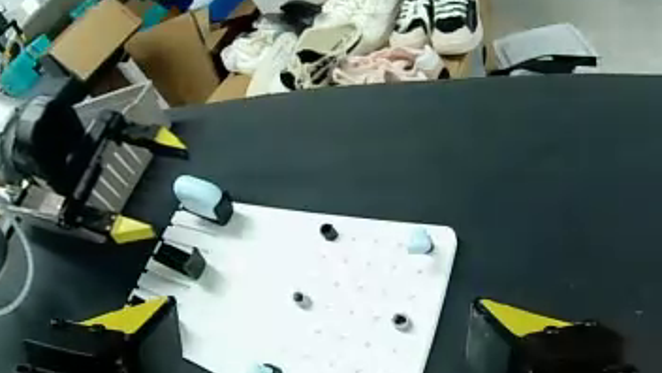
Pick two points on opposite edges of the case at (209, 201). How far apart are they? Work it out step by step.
Real size ≈ 5.8 cm
Opposite edges: (174, 187), (232, 210)
Size in the image = sqrt((232 - 174)^2 + (210 - 187)^2) = 62 px
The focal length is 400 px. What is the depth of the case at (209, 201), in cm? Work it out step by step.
Distance from the camera = focal length * real size / size in the image = 400 * 5.8 / 62 = 37.4 cm
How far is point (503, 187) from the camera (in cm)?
29.3
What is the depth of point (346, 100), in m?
0.446
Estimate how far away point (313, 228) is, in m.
0.332
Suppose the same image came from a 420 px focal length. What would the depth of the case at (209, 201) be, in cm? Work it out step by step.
Distance from the camera = focal length * real size / size in the image = 420 * 5.8 / 62 = 39.3 cm
